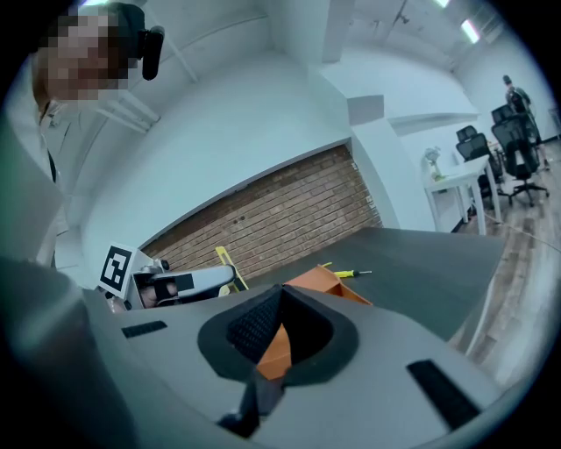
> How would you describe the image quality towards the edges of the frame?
The edges are strongly distorted by a wide-angle lens and darken to black at the corners.
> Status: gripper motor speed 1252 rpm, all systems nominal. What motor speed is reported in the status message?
The reported gripper motor speed is 1252 rpm.
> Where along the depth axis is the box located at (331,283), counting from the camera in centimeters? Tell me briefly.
Approximately 30.5 centimetres.
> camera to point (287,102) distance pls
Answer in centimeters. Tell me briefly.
91.1 centimetres, roughly.
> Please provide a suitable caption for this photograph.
A wide-angle gripper view of a dark tabletop with an orange container, in a white room with a brick wall section.
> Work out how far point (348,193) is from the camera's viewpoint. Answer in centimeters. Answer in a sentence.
That's 100.7 centimetres.
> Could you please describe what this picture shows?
The picture shows a fisheye view past a grey gripper towards a dark table holding an orange container and a yellow and black tool, with a person whose face is pixelated at the upper left, a brick wall section behind, and office chairs beside a white table on the right.
